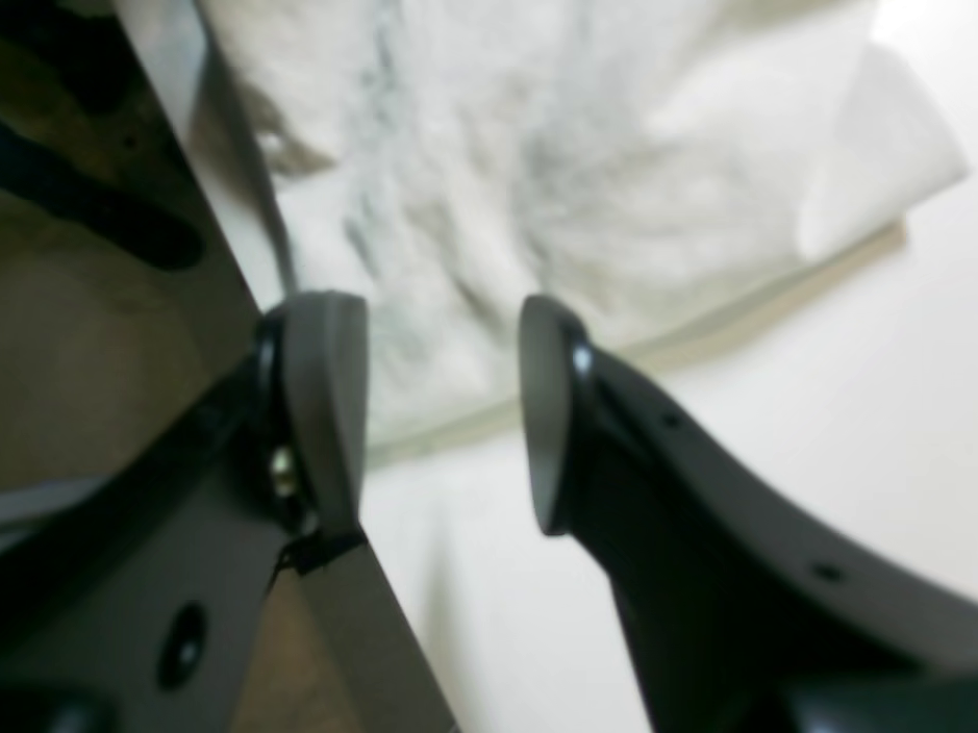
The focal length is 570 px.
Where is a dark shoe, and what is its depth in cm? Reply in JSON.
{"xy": [131, 222], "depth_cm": 98.7}
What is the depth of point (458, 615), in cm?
18.6
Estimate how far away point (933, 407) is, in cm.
15.6
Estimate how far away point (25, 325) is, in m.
1.178
